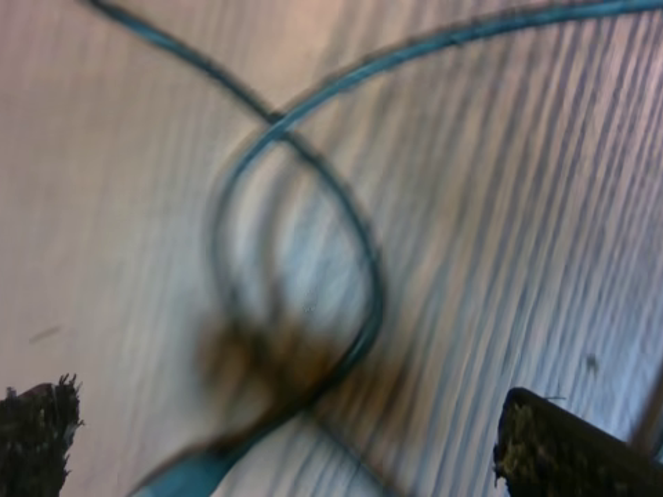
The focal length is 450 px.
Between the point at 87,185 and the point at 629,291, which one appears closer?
the point at 629,291

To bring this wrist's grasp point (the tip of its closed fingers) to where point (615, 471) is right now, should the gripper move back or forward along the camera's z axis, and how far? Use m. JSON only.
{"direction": "back", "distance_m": 0.026}

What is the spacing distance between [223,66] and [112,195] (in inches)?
2.24

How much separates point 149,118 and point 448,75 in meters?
0.095

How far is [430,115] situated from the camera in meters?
0.133

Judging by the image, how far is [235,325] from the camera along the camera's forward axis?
14.1 centimetres

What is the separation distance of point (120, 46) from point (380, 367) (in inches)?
5.37

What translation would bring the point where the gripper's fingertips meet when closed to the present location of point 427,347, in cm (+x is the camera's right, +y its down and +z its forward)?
(3.7, -0.6, 3.9)

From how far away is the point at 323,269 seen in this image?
13.7 centimetres

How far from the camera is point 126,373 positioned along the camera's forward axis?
14.5cm

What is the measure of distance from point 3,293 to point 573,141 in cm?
19.2

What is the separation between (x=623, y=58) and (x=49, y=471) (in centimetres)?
17.0

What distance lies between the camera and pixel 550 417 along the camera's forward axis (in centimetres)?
8.4

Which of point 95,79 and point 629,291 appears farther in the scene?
point 95,79

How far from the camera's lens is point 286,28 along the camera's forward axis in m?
0.139

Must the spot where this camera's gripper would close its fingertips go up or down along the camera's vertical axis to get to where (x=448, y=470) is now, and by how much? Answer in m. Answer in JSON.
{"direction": "down", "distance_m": 0.029}

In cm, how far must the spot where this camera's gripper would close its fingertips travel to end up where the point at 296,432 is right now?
4.9

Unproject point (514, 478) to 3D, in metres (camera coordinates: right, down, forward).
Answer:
(0.037, 0.047, 0.095)

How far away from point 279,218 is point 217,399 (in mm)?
61

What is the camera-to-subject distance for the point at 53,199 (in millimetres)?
149

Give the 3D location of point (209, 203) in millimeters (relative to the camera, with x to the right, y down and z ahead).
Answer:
(-40, -14, 142)

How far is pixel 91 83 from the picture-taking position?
148 millimetres

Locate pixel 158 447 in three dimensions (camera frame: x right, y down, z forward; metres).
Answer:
(-0.058, 0.066, 0.143)

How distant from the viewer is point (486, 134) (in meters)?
0.131
